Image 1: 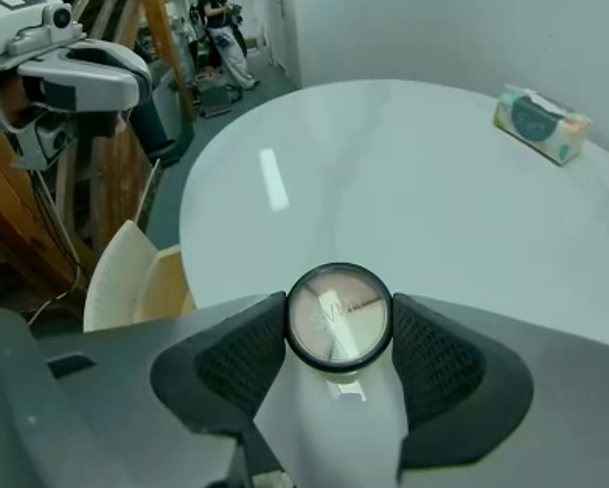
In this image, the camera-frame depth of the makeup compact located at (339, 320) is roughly 9.8 cm.
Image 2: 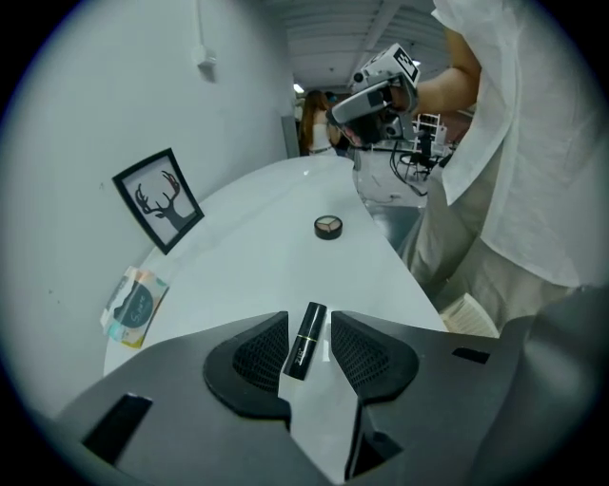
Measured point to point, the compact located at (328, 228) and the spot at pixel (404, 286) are 14.2 cm apart.
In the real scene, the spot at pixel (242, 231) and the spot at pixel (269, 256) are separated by 10.2 cm, point to point.
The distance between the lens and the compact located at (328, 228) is 23.5 cm.
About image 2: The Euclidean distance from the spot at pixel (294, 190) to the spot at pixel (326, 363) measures 39.0 cm.
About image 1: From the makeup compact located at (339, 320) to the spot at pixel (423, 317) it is 3.4 cm.
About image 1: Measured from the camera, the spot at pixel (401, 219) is 18.3 cm away.
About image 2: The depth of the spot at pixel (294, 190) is 39.5 cm.
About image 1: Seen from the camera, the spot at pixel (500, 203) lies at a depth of 17.2 cm.
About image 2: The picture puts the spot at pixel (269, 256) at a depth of 22.6 cm.
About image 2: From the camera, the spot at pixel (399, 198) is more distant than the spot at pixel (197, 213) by 169.7 cm.
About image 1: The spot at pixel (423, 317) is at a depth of 7.6 cm.
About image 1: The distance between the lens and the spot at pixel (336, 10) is 89.1 cm.
